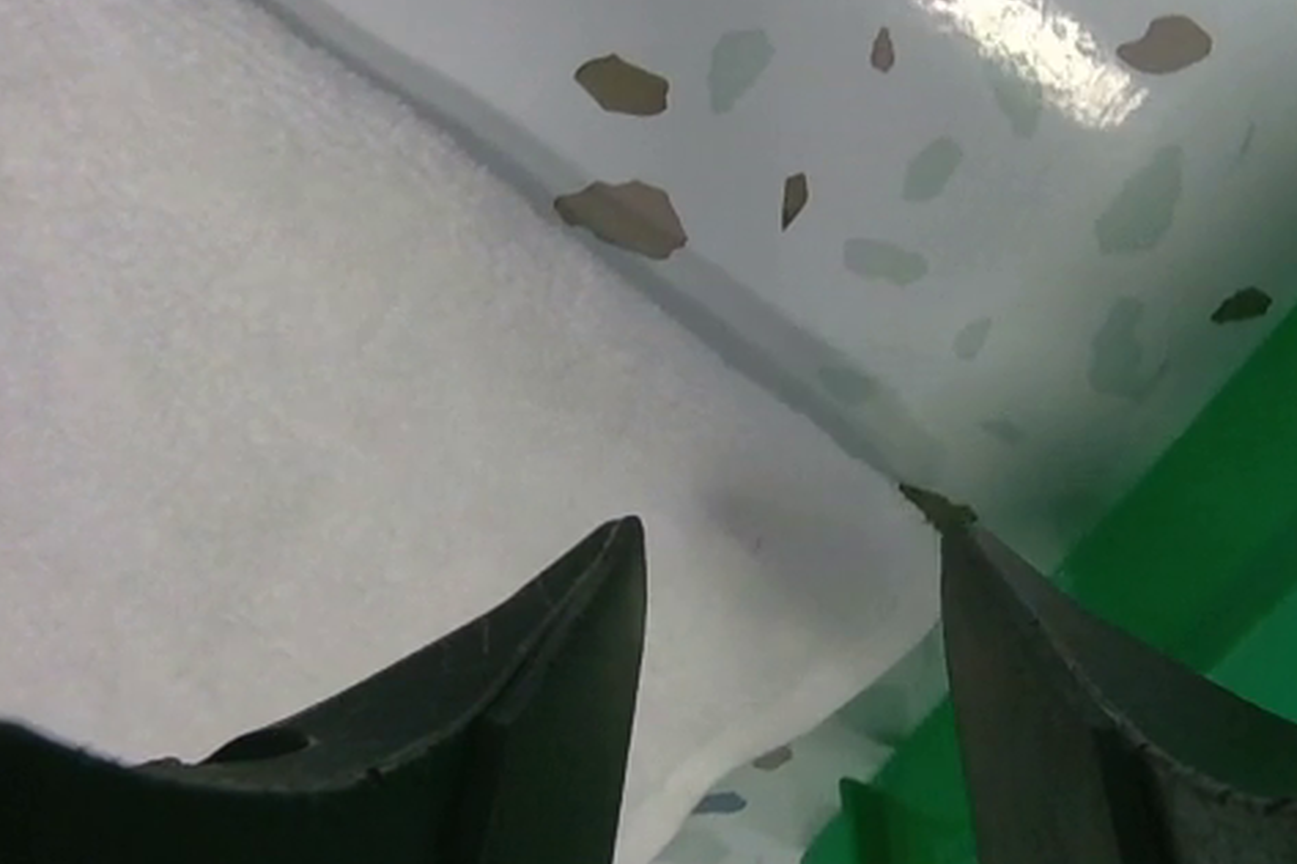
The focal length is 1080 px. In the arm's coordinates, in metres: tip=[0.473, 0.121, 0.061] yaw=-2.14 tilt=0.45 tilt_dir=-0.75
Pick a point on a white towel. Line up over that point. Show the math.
White towel: pixel (270, 393)
Going straight down, the gripper lands at: (771, 407)
Error right in the image ≈ -0.086 m
Error up in the image ≈ 0.006 m
Image right, in the arm's axes = (cos(yaw), sin(yaw)) = (cos(-2.14), sin(-2.14)) = (-0.539, -0.842)
Image up, in the arm's axes = (-sin(yaw), cos(yaw)) = (0.842, -0.539)
Move = error right × image right + error up × image up = -0.086 × (-0.539, -0.842) + 0.006 × (0.842, -0.539) = (0.051, 0.069) m
Target = tip + move = (0.473, 0.121) + (0.051, 0.069) = (0.524, 0.190) m
Length of the move = √(0.051² + 0.069²) = 0.086 m
Lined up to begin with (within 0.02 m)? 0.086 ≥ 0.02, so no
